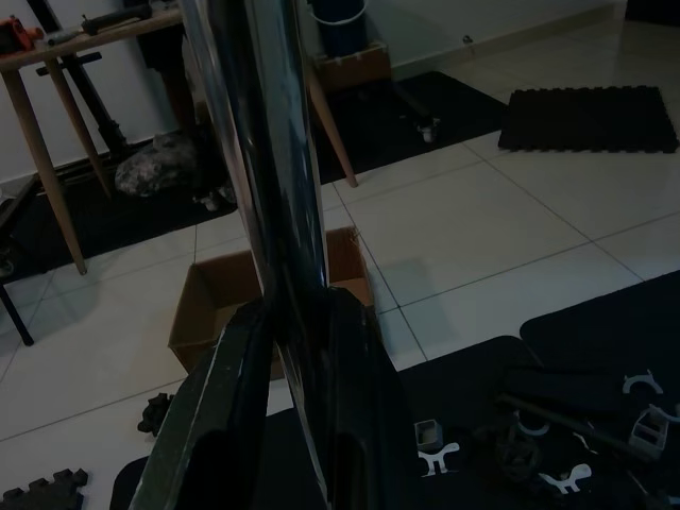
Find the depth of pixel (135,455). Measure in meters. That's 0.938 m.
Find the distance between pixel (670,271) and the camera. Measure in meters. It's 1.019 m away.
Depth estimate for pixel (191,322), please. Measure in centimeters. Around 104.8 cm.
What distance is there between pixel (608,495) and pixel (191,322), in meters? Around 0.898 m.
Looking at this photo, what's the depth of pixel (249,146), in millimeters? Looks like 79 mm.
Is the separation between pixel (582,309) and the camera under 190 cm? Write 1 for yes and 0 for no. 1
